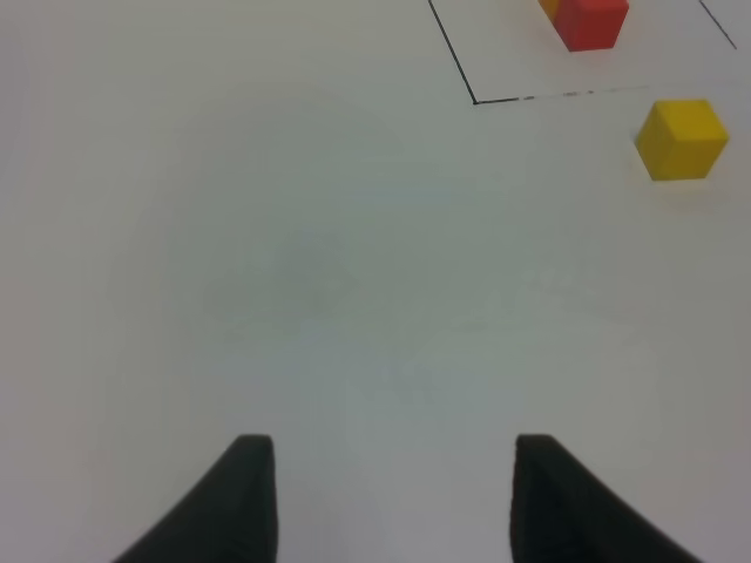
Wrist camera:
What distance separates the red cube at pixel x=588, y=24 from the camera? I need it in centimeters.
57.8 cm
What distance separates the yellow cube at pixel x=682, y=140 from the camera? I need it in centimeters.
47.4 cm
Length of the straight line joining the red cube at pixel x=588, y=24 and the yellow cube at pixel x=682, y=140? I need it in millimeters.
158 mm
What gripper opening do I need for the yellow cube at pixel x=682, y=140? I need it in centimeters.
6.1 cm
